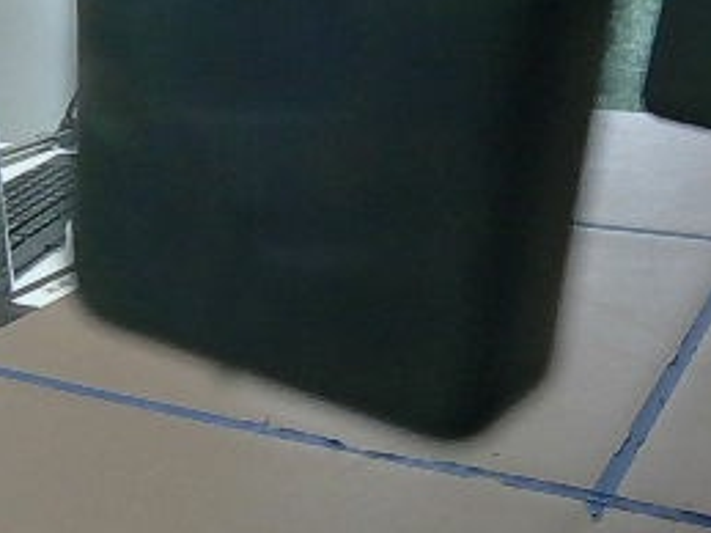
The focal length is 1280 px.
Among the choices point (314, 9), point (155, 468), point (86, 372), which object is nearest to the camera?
point (314, 9)

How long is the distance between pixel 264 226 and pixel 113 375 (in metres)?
0.648

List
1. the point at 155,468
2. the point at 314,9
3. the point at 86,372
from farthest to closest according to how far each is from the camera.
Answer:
the point at 86,372
the point at 155,468
the point at 314,9

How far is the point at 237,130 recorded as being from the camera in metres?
0.102

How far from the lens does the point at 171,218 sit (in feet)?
0.354

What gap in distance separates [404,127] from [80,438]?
1.938ft

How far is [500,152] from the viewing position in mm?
94

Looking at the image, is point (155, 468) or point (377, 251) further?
point (155, 468)

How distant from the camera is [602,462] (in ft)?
2.038

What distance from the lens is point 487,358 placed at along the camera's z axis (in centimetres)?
10.0

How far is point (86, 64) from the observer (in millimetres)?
107

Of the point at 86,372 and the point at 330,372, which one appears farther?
the point at 86,372

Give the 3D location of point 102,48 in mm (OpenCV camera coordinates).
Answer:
(-21, -18, 105)

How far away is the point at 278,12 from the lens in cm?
9.7

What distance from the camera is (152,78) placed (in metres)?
0.104

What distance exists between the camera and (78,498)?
1.970 ft

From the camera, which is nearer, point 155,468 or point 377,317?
point 377,317

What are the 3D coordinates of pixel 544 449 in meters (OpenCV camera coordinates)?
(0.093, 0.090, 0.635)

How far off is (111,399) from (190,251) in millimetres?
611

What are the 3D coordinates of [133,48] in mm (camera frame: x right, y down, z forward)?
(-18, -18, 104)

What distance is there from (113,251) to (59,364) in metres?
0.659

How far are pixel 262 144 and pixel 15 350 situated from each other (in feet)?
2.311

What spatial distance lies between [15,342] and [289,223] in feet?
2.338
